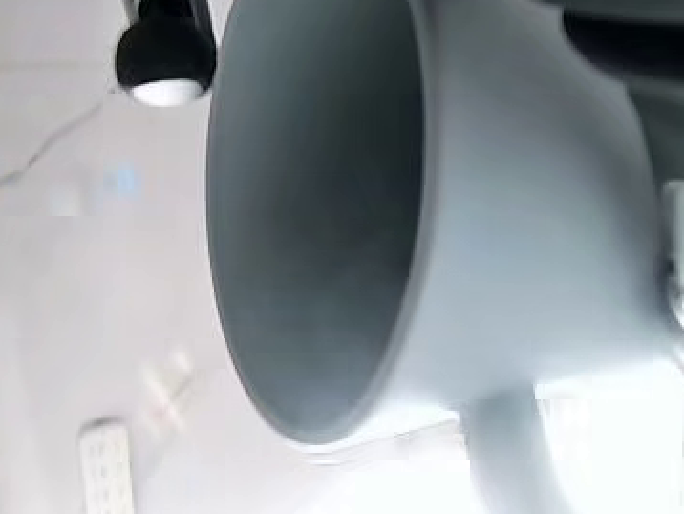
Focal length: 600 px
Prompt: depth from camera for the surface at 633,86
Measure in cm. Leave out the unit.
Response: 6.2

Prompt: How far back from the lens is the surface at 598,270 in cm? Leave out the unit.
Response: 8.2

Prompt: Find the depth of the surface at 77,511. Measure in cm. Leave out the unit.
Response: 88.0

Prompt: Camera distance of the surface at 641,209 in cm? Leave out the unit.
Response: 8.3

